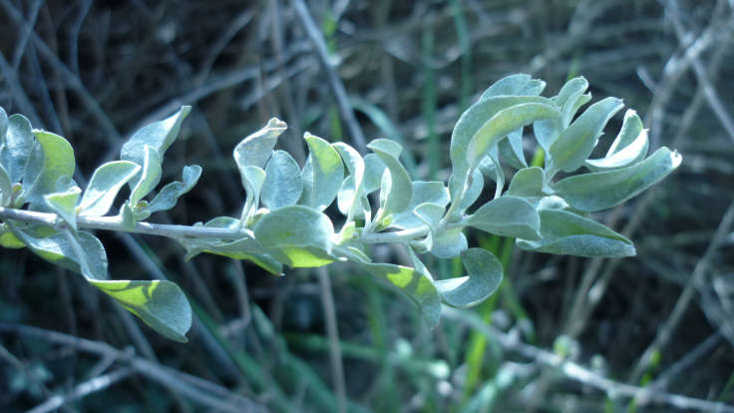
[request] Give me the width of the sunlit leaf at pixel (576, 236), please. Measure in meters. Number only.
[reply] 0.009
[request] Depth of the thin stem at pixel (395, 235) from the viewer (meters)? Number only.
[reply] 0.208
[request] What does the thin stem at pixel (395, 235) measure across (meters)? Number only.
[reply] 0.002
